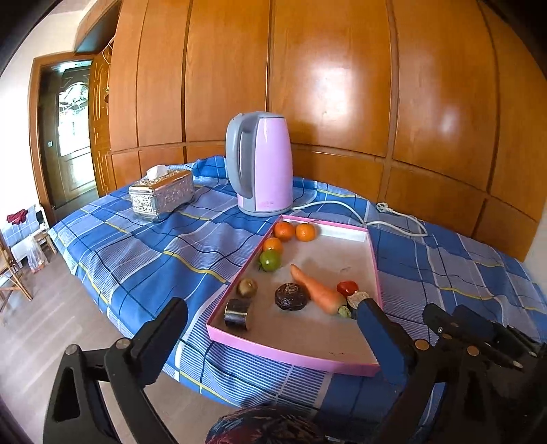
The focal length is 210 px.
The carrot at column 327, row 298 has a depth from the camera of 24 centimetres.
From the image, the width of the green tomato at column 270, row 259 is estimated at 3 centimetres.
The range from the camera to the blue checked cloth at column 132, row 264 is 33 centimetres.
